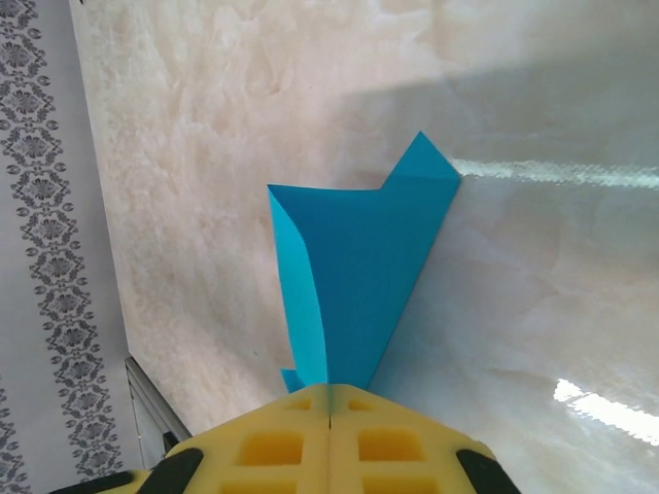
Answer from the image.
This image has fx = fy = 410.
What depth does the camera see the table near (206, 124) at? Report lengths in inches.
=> 11.1
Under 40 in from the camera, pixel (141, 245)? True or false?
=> true
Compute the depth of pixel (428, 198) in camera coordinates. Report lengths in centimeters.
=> 14.4
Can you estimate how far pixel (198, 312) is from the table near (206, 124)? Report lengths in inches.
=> 6.6
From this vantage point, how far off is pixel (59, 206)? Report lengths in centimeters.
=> 59.0
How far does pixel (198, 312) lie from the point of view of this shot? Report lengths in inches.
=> 14.3
